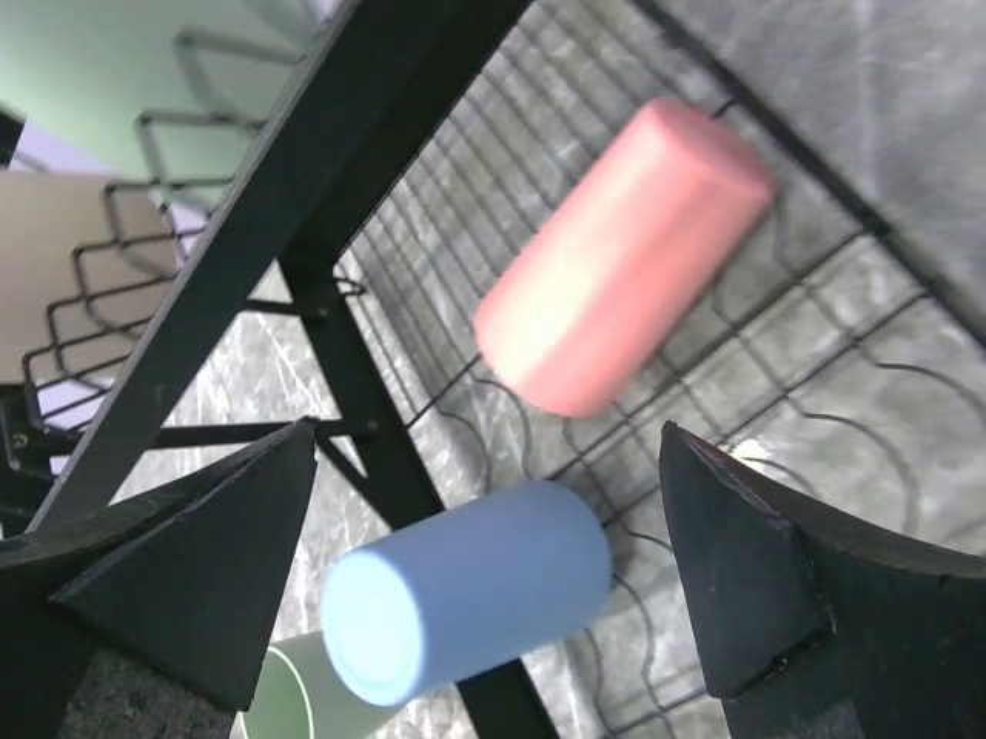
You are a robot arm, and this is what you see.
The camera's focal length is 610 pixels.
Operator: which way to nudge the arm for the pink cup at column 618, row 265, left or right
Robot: right
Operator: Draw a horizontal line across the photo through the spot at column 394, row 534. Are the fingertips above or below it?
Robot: above
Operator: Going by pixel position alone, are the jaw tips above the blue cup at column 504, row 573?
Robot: yes
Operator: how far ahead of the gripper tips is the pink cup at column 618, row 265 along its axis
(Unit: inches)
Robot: 4 inches
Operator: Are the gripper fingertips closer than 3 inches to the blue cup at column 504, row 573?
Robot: no
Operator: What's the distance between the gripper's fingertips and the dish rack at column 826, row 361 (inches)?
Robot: 8 inches
